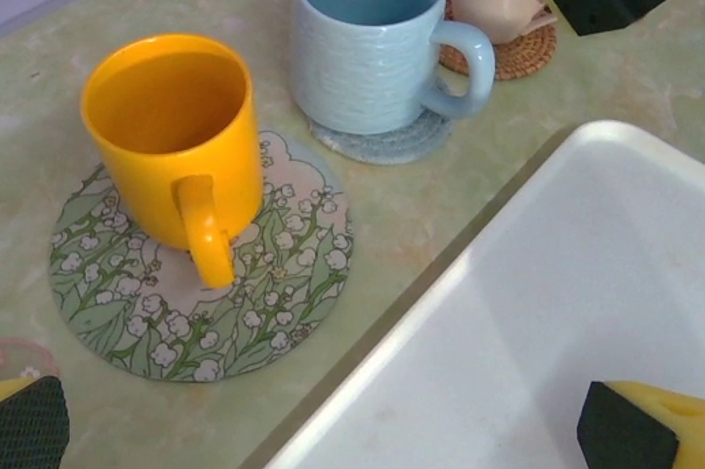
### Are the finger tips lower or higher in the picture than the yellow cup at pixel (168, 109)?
In the picture, the finger tips appear lower than the yellow cup at pixel (168, 109).

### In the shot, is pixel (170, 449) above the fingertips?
No.

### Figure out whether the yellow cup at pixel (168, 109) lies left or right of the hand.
Left, I think.

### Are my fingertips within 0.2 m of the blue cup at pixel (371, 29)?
No.

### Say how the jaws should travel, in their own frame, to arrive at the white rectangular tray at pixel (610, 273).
Measured from the fingertips in the end effector's frame, the white rectangular tray at pixel (610, 273) lies 168 mm to the right, 114 mm down and 187 mm forward.

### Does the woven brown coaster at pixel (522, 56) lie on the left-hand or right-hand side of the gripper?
For the woven brown coaster at pixel (522, 56), it's right.

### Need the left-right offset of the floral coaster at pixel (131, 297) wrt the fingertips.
For the floral coaster at pixel (131, 297): 108 mm to the left.

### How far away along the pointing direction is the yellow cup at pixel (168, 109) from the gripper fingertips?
227 mm along the approach axis.

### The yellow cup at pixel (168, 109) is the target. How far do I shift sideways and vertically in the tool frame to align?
To center the yellow cup at pixel (168, 109) on the tool axis, the gripper moves 90 mm to the left and 30 mm down.

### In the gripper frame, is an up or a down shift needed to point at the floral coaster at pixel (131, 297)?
In the gripper's frame, pointing straight at the floral coaster at pixel (131, 297) requires the gripper to move down.

